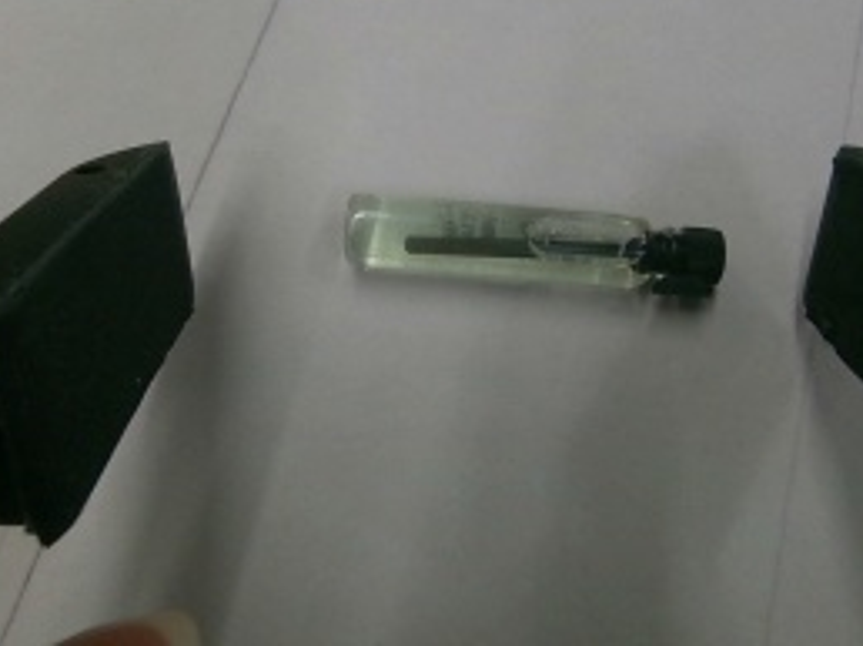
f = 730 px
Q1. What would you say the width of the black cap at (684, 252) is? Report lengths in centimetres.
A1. 1.2

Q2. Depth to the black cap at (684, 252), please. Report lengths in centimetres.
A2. 10.3

